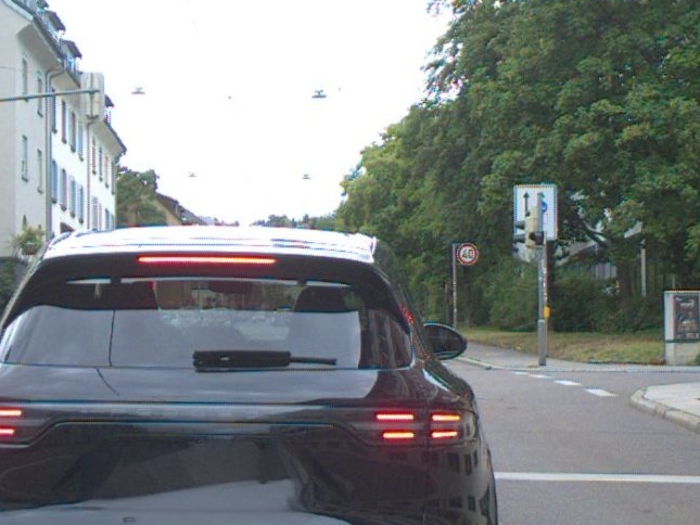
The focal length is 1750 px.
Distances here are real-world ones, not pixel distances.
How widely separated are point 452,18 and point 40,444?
50.1 metres

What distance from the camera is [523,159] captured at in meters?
44.3

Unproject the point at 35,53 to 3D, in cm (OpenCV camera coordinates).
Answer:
(-1304, -823, 7247)

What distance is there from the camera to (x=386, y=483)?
5.23 m

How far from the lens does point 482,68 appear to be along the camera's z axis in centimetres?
5129

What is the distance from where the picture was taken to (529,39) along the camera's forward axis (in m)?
44.5

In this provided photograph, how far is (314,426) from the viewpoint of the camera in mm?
5292

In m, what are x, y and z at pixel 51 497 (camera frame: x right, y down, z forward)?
(-0.90, 0.68, 5.30)

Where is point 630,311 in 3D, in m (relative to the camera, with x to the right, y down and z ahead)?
(8.27, 1.39, 51.82)

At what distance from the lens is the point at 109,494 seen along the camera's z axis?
518 cm

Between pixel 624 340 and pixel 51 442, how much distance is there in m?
38.9

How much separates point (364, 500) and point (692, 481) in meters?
8.83

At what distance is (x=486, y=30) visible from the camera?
174 feet

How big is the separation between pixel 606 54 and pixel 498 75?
10073 mm

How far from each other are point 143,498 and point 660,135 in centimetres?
3623

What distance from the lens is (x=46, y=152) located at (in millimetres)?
76267

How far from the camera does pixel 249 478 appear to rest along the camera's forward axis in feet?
17.5
